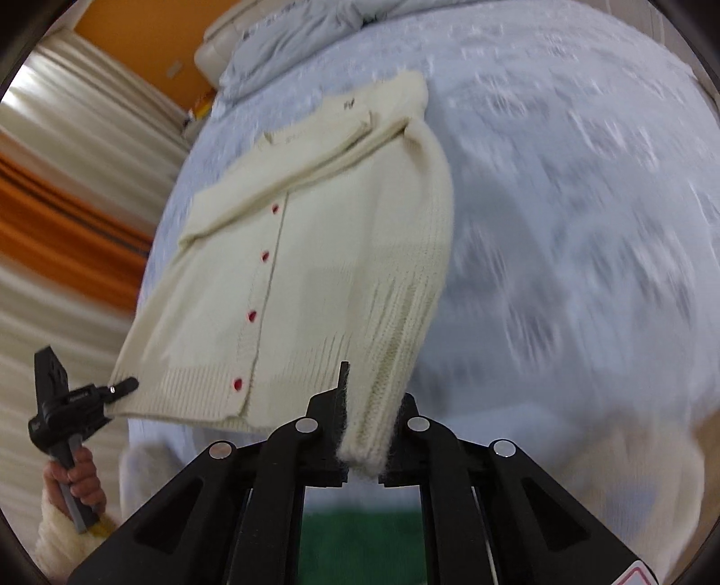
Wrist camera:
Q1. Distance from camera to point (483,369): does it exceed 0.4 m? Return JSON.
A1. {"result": false}

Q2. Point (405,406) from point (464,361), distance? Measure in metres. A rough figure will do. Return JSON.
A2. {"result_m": 0.13}

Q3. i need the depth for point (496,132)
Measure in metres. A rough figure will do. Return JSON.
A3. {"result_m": 0.26}

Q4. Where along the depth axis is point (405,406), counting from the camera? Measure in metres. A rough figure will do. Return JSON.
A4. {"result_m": 0.09}

